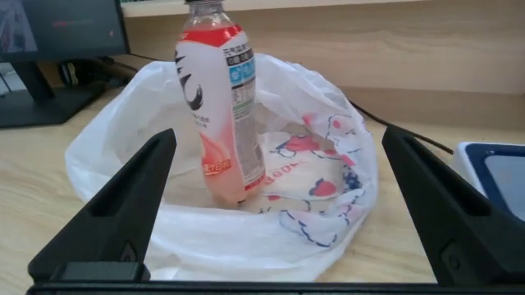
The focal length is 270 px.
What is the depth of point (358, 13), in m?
0.444
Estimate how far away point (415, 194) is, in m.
0.095
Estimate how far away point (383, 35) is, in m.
0.453
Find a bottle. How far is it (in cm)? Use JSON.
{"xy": [214, 53], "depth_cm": 19.6}
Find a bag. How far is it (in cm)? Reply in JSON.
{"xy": [277, 240], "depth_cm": 21.5}
